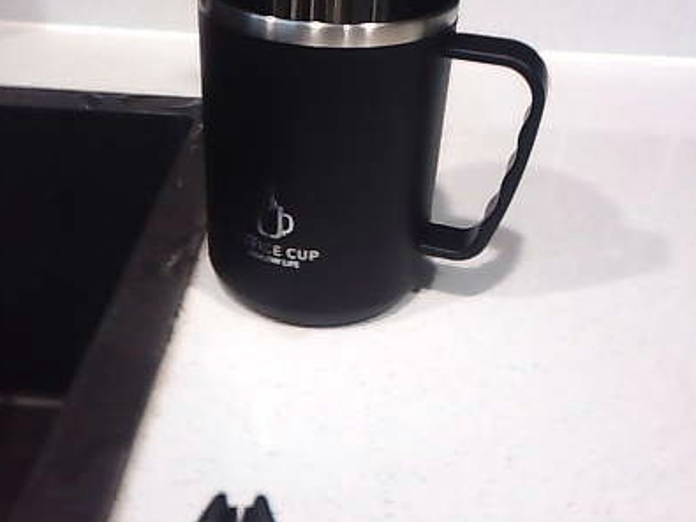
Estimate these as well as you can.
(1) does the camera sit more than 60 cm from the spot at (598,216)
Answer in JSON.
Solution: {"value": false}
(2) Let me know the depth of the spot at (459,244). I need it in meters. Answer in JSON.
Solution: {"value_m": 0.286}
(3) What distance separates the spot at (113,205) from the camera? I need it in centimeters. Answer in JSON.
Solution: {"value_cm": 43.8}
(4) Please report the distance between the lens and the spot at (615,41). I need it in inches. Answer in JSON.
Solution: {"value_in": 20.6}
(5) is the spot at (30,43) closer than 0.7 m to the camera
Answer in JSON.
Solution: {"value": true}
